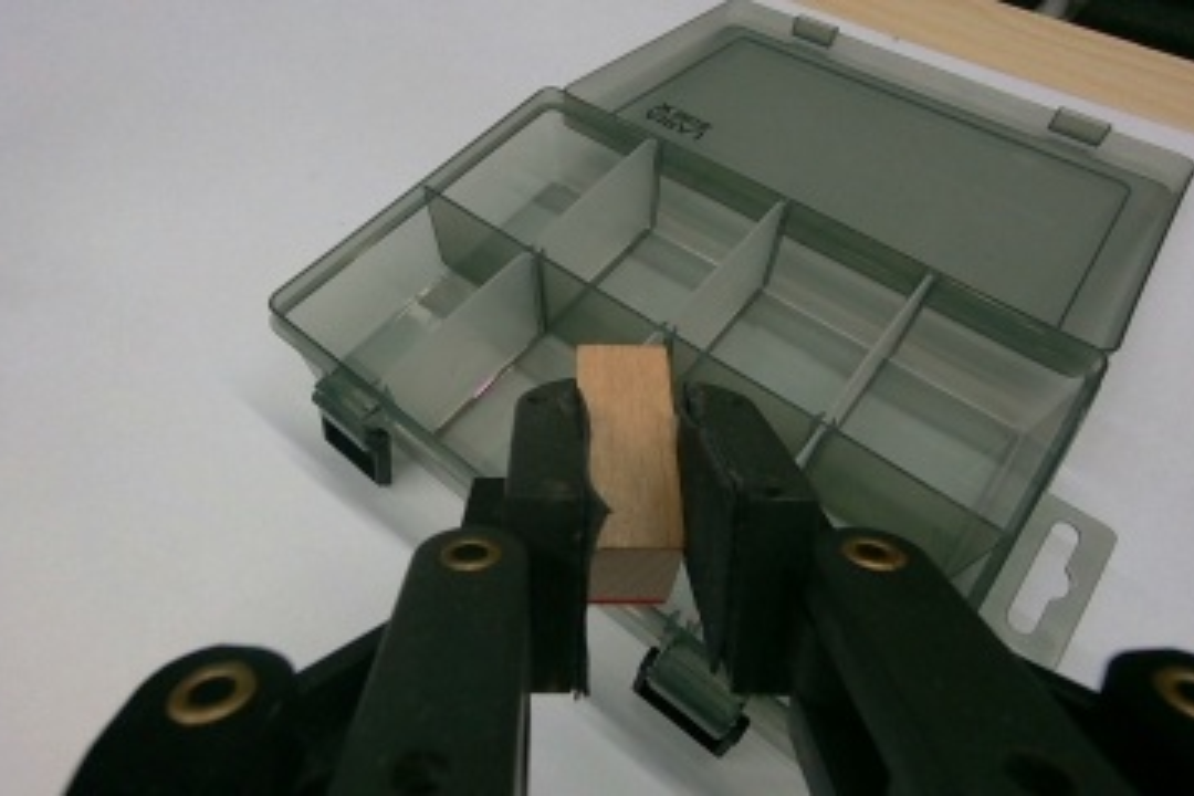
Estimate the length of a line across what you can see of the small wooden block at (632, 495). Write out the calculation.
Physical size ~ 3.4 cm
Edges: (623, 347), (639, 602)
Apparent size = sqrt((639 - 623)**2 + (602 - 347)**2) = 256 px
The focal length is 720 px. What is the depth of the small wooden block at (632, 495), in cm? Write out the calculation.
Distance = focal length * physical size / apparent size = 720 * 3.4 / 256 = 9.6 cm
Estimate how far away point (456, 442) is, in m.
0.227
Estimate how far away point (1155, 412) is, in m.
0.225
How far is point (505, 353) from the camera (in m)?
0.235
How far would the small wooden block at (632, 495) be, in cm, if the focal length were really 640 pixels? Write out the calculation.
Distance = focal length * physical size / apparent size = 640 * 3.4 / 256 = 8.5 cm
